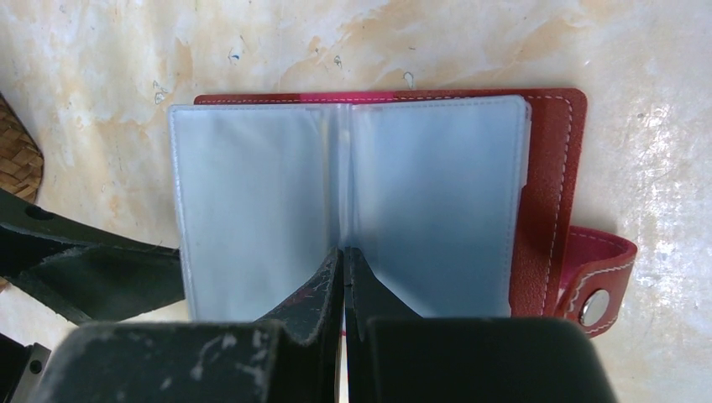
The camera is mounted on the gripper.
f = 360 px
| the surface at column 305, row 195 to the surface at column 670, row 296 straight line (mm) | 125 |
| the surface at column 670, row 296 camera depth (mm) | 106 |
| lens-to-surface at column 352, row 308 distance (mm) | 87 |
